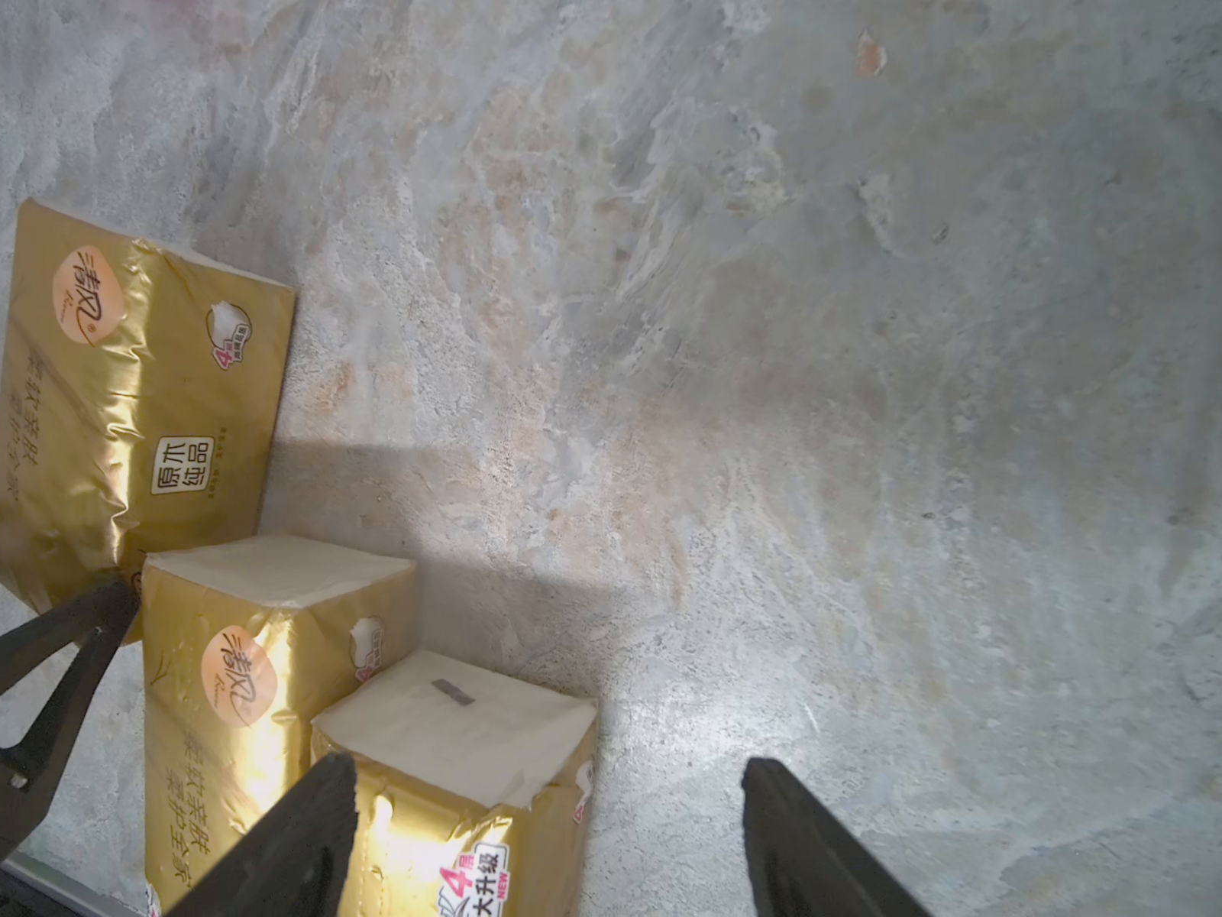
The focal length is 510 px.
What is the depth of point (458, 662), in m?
0.222
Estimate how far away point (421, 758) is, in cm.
16.1
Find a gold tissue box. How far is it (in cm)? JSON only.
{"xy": [275, 616], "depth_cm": 16.7}
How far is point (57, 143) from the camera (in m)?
0.308
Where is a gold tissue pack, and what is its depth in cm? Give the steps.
Pixel: (148, 335)
Opposite edges: (120, 574), (158, 243)
Span in the image = sqrt((158 - 120)**2 + (574 - 243)**2) = 333 px
True span ~ 12.4 cm
Distance = focal length * true span / span in the image = 510 * 12.4 / 333 = 19.0 cm
